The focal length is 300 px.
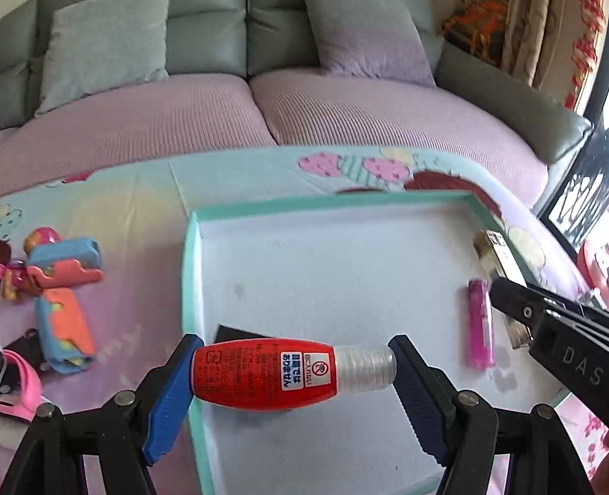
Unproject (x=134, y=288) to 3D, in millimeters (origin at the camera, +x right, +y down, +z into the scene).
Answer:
(-137, 32, 209)

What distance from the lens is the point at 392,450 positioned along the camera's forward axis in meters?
0.14

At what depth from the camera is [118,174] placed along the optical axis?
1.031 feet

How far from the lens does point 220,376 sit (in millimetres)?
91

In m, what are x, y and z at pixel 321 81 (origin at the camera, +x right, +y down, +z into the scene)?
(0.046, -0.416, 0.659)

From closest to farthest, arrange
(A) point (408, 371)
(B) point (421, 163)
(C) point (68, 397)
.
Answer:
(A) point (408, 371)
(C) point (68, 397)
(B) point (421, 163)

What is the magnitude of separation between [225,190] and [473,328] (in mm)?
269

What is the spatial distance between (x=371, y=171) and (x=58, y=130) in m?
0.62

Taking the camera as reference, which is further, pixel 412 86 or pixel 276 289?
pixel 412 86

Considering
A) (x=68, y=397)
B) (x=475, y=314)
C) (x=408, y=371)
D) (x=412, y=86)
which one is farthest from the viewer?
(x=412, y=86)

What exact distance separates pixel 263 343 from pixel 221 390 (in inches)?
0.90

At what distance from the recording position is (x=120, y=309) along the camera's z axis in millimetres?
194

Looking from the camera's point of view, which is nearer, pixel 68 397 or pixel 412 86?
pixel 68 397

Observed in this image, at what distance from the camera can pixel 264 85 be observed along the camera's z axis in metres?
0.70

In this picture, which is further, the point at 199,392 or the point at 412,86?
the point at 412,86

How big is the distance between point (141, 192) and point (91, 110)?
425 mm

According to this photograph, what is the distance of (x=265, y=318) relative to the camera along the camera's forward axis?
202mm

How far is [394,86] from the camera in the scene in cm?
70.4

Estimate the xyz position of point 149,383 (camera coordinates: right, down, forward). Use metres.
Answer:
(-0.047, 0.042, 0.075)

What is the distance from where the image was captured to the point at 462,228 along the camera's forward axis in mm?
292

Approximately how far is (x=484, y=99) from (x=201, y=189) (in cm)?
98.2

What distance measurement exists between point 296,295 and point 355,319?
4.7cm

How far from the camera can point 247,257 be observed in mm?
237
